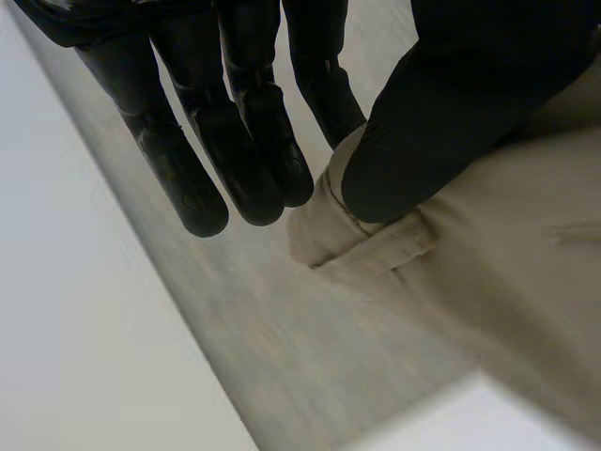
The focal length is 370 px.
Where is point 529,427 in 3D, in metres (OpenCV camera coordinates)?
(0.258, 0.225, 0.413)

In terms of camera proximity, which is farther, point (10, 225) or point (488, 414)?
point (10, 225)

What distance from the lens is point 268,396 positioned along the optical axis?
59.4cm

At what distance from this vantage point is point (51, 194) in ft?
2.06

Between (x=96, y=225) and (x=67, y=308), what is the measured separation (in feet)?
0.47

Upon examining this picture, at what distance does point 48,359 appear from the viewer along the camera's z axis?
59.7 centimetres

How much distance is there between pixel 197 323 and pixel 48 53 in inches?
22.21

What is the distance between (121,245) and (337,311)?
1.224ft

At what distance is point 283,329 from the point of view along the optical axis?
59.6 cm

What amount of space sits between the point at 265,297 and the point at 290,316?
0.168 ft

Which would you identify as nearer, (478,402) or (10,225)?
(478,402)

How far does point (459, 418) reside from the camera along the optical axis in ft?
1.58

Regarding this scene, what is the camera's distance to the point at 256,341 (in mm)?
601

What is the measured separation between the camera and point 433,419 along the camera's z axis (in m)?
0.51

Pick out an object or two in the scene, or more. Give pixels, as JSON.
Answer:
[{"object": "shorts", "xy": [376, 248]}]

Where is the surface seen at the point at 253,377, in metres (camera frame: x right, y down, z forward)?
(-0.079, 0.243, 0.600)

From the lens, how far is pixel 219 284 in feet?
2.02

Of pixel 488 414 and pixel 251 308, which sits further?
pixel 251 308
